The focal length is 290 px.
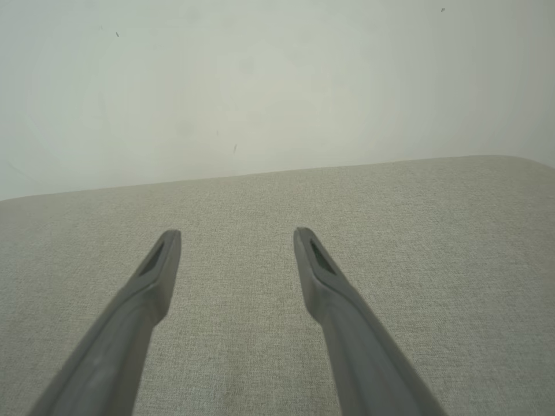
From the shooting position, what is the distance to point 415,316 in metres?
0.21

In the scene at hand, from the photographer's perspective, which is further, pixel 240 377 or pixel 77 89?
pixel 77 89

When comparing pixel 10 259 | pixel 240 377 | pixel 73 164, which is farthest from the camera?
pixel 73 164

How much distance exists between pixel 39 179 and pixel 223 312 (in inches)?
29.14

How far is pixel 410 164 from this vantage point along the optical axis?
44.6 cm

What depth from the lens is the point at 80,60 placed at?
1.774ft

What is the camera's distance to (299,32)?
0.52 meters

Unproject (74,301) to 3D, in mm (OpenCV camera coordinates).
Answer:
(-190, 87, 238)

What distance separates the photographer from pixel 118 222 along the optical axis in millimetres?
348

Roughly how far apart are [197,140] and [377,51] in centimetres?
37.7

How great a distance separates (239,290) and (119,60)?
54.6 centimetres

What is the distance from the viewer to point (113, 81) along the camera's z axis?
21.92 inches

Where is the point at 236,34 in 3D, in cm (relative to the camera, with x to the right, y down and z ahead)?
(-7.4, -31.0, 52.0)

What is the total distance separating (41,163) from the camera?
643 millimetres

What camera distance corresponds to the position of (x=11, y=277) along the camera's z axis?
0.887 feet

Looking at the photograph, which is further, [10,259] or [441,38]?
[441,38]

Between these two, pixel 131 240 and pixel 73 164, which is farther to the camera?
pixel 73 164

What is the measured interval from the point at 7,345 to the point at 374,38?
2.134 feet

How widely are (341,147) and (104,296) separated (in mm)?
512

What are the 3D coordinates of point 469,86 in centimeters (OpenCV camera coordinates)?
(34.3, -21.7, 55.2)

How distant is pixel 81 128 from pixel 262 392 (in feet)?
2.23

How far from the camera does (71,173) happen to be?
653 millimetres

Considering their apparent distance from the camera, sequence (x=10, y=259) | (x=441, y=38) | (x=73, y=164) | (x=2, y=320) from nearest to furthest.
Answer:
(x=2, y=320), (x=10, y=259), (x=441, y=38), (x=73, y=164)
